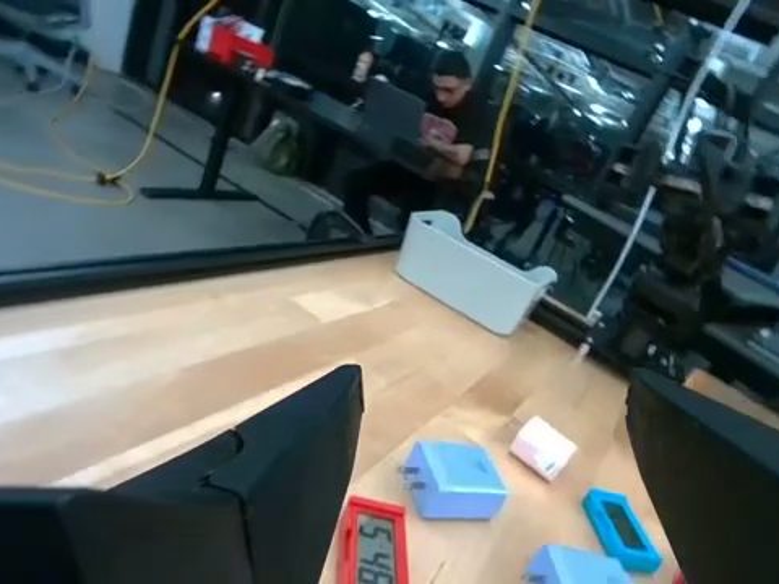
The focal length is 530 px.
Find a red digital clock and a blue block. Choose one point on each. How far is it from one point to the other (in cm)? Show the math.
Red digital clock: at (382, 557), depth ≈ 28.0 cm
Blue block: at (450, 471), depth ≈ 34.2 cm
Difference across the image ≈ 4.5 cm
Depth difference = 34.2 - 28.0 = 6.2 cm
Straight-line distance = √(difference across the image² + depth difference²) = √(4.5² + 6.2²) = 7.7 cm
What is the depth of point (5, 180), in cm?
216.3
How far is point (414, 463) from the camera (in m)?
0.352
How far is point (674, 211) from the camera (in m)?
0.581
